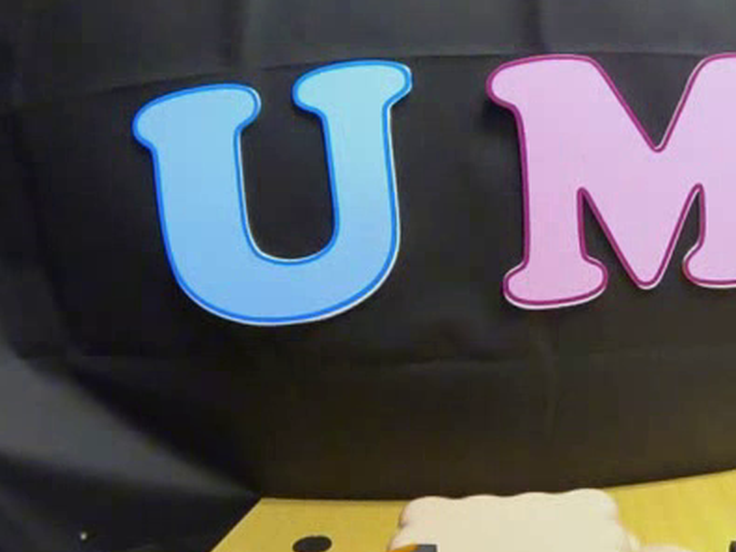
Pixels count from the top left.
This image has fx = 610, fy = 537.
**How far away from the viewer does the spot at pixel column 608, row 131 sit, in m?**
0.594

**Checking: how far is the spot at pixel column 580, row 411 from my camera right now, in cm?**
68.5

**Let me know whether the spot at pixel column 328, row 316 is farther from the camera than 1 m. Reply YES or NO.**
NO

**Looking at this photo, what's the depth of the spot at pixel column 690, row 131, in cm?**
57.7

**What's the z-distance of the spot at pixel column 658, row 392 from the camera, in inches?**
25.9

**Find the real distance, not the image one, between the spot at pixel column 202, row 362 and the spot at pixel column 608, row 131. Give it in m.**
0.583

